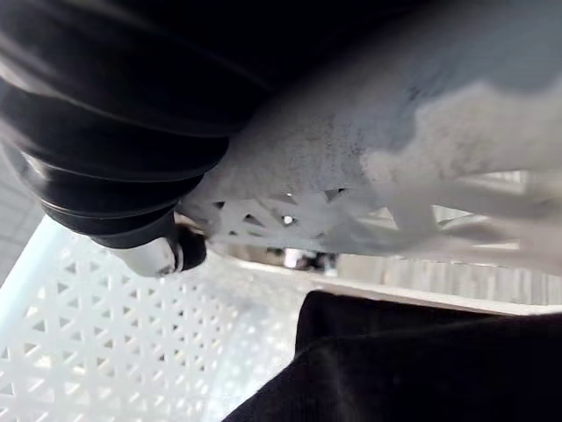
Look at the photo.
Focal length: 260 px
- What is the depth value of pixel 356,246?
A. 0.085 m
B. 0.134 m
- A. 0.085 m
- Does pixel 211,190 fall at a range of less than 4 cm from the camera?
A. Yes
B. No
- B. No
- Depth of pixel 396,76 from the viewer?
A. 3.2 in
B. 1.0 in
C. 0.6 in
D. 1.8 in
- D. 1.8 in
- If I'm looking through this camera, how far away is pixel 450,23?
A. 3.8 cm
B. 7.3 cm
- A. 3.8 cm
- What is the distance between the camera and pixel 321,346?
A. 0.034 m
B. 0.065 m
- B. 0.065 m
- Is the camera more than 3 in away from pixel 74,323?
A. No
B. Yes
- B. Yes
